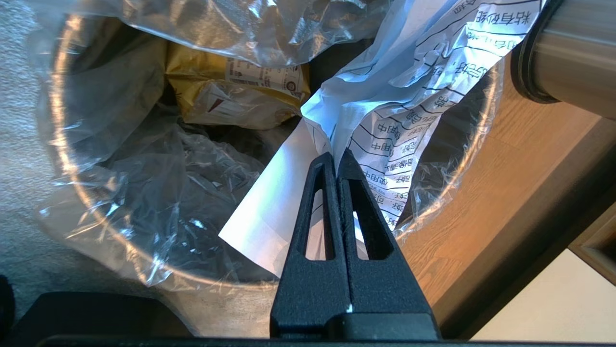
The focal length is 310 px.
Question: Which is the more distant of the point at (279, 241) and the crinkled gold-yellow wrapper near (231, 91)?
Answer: The crinkled gold-yellow wrapper near (231, 91).

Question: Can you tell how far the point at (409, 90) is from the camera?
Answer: About 13 centimetres.

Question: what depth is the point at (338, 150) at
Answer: About 13 centimetres.

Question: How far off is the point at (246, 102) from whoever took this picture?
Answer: About 26 centimetres.

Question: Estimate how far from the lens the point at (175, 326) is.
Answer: About 57 centimetres.

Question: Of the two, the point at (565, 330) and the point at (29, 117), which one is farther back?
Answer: The point at (565, 330).

